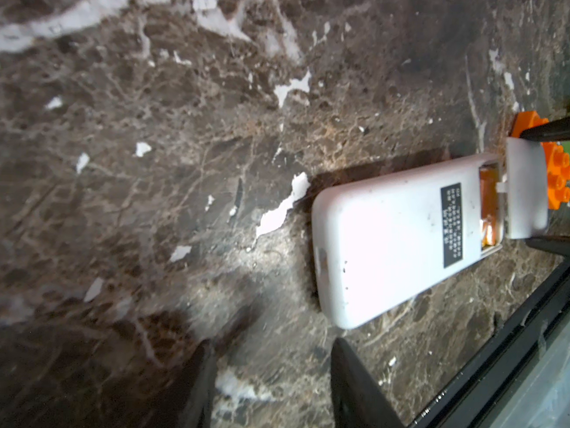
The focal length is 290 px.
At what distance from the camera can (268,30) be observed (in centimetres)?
10.5

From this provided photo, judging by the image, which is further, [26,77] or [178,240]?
[178,240]

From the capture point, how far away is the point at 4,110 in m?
0.069

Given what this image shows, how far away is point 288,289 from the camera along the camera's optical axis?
123mm

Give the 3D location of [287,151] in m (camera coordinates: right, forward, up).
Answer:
(0.001, 0.116, 0.024)

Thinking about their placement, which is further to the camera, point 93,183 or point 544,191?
point 544,191

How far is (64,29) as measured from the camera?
7.3cm

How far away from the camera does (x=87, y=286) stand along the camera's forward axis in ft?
0.279

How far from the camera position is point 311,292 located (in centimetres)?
13.0

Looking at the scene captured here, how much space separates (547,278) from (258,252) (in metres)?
0.284

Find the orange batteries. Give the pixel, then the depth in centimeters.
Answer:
[490,206], 16.9 centimeters

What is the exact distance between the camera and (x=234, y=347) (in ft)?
0.372

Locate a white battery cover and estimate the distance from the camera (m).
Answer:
[524,187], 0.157 m

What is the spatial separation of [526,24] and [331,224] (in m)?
0.225

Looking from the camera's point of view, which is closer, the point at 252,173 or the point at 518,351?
the point at 252,173

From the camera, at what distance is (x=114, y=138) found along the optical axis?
0.083 m

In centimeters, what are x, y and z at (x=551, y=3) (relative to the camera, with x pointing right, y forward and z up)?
(20.8, 22.7, 15.4)

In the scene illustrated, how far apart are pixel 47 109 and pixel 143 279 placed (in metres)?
0.053

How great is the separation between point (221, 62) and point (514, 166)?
152 millimetres
